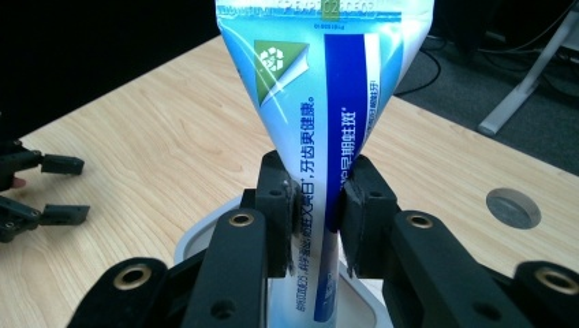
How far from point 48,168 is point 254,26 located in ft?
1.283

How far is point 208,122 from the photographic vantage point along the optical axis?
1.374 feet

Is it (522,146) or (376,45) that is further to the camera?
(522,146)

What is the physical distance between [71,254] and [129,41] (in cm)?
53.9

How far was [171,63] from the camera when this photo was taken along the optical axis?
0.525 m

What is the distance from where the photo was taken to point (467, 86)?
141.8 cm

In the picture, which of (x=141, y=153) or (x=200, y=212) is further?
(x=141, y=153)

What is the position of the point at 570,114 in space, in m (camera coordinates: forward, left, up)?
(1.268, -1.214, 0.219)

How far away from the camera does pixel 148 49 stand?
70.4cm

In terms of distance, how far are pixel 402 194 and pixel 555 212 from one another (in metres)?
0.149

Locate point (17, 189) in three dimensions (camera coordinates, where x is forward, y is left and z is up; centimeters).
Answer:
(36.5, 33.6, -3.0)

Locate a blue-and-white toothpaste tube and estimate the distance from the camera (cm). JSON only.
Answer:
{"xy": [321, 103], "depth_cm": 7.5}

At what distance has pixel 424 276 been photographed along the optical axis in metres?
0.058

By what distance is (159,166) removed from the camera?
37.1 centimetres

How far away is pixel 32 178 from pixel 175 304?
0.432 metres

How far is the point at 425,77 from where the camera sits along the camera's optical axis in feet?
4.867

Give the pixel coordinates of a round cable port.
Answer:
(512, 208)

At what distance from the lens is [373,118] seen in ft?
0.257

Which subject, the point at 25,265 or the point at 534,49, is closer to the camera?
the point at 25,265
